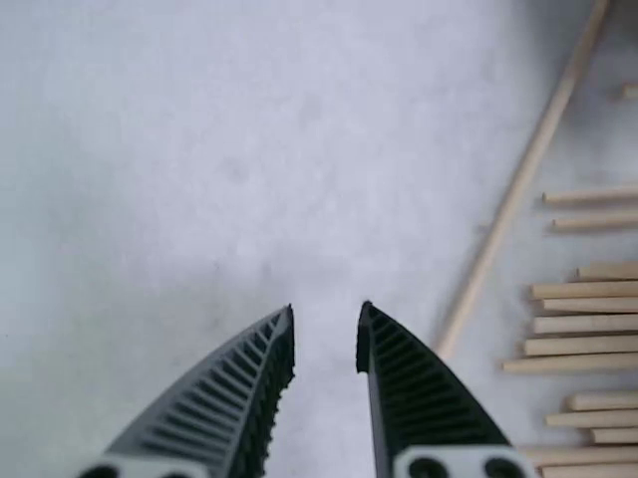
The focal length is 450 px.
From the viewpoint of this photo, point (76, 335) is 19.2 cm away.
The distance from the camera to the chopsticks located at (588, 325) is 15.8 cm.
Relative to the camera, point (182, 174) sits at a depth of 19.6 cm.
